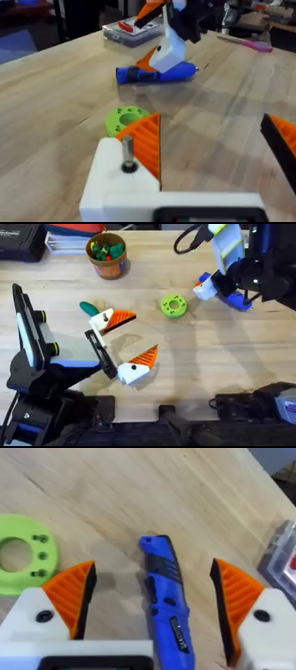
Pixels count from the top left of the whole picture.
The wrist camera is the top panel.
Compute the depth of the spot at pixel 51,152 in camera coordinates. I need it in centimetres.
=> 37.0cm.
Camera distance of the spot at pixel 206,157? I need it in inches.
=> 15.0in from the camera.
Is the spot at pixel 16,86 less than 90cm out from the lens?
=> yes
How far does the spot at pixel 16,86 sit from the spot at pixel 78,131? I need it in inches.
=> Straight line: 8.5in.
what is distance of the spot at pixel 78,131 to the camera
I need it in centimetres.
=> The spot at pixel 78,131 sits about 41.2cm away.
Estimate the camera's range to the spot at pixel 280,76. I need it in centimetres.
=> Maybe 65.3cm.
